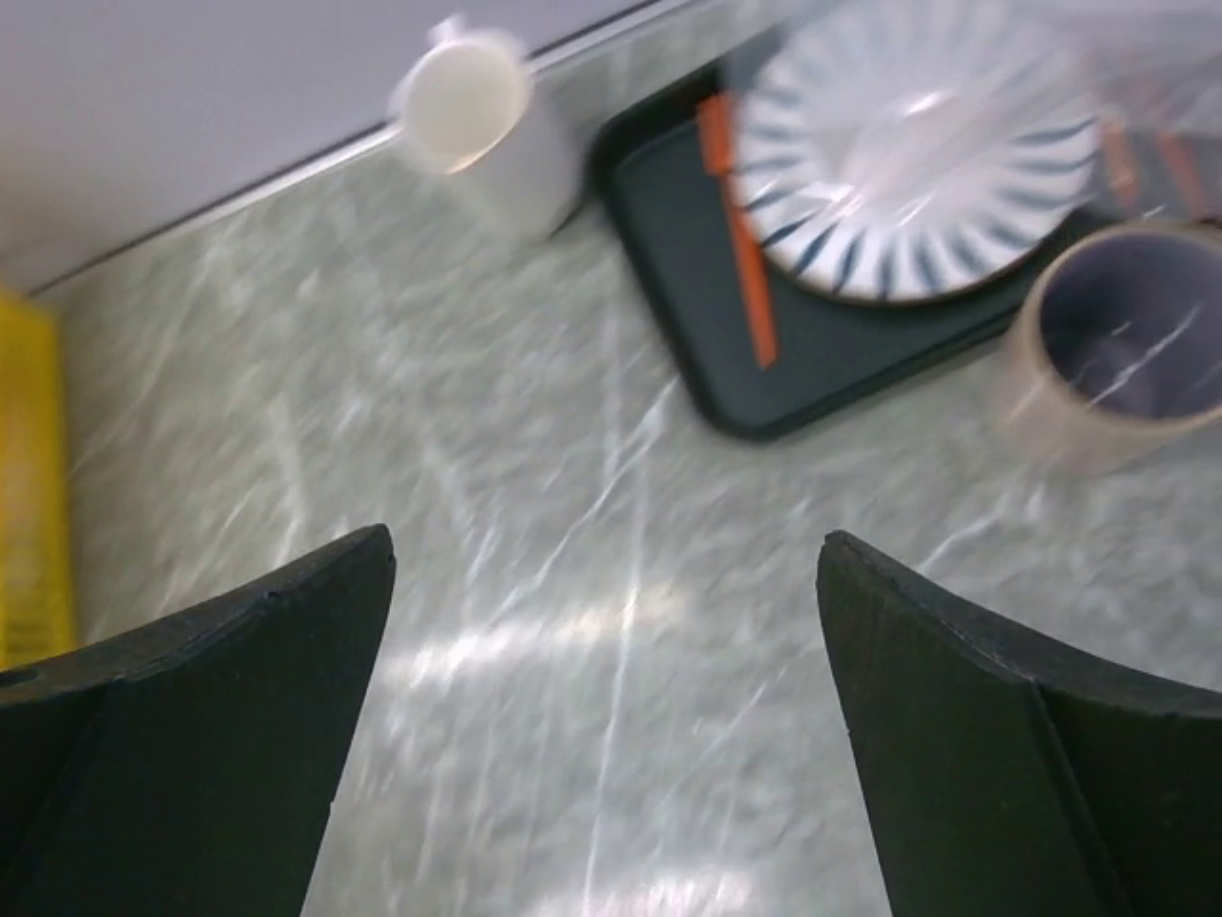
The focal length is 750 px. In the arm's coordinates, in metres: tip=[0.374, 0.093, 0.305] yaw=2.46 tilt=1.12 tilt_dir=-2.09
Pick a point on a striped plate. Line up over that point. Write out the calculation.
Striped plate: at (905, 201)
Going straight down, the gripper lands at: (781, 597)
Gap right in the image ≈ 0.082 m
Gap up in the image ≈ 0.227 m
Image right, in the arm's axes = (cos(yaw), sin(yaw)) = (cos(2.46), sin(2.46)) = (-0.777, 0.630)
Image up, in the arm's axes = (-sin(yaw), cos(yaw)) = (-0.630, -0.777)
Move = gap right × image right + gap up × image up = 0.082 × (-0.777, 0.630) + 0.227 × (-0.630, -0.777) = (-0.207, -0.125) m
Target = tip + move = (0.374, 0.093) + (-0.207, -0.125) = (0.167, -0.032) m
Length of the move = √((-0.207)² + (-0.125)²) = 0.242 m
Already lined up (within 0.02 m)? 0.242 ≥ 0.02, so no
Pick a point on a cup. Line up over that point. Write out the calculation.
Cup: at (472, 115)
Going straight down, the gripper lands at: (781, 597)
Gap right in the image ≈ -0.157 m
Gap up in the image ≈ 0.276 m
Image right, in the arm's axes = (cos(yaw), sin(yaw)) = (cos(2.46), sin(2.46)) = (-0.777, 0.630)
Image up, in the arm's axes = (-sin(yaw), cos(yaw)) = (-0.630, -0.777)
Move = gap right × image right + gap up × image up = -0.157 × (-0.777, 0.630) + 0.276 × (-0.630, -0.777) = (-0.052, -0.313) m
Target = tip + move = (0.374, 0.093) + (-0.052, -0.313) = (0.322, -0.220) m
Length of the move = √((-0.052)² + (-0.313)²) = 0.317 m
Already lined up (within 0.02 m)? 0.317 ≥ 0.02, so no
